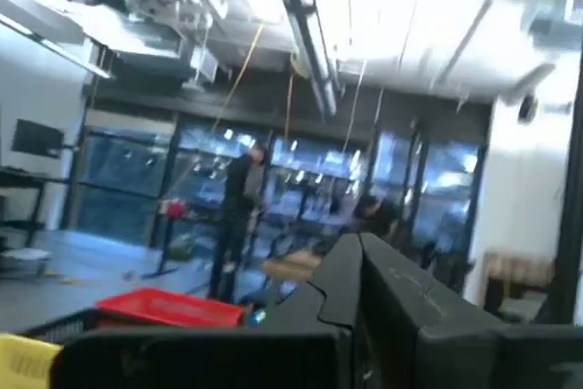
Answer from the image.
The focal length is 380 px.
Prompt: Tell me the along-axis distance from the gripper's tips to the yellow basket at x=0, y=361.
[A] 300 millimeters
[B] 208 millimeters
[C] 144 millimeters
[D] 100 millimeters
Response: C

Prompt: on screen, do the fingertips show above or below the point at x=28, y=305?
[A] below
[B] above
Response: B

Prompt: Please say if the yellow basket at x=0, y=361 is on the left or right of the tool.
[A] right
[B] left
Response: B

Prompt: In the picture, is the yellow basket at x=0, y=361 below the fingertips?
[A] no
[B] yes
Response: B

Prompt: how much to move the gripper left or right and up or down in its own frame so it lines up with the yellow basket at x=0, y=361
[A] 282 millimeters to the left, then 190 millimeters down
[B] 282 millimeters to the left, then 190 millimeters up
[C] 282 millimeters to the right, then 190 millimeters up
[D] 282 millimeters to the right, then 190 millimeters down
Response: A

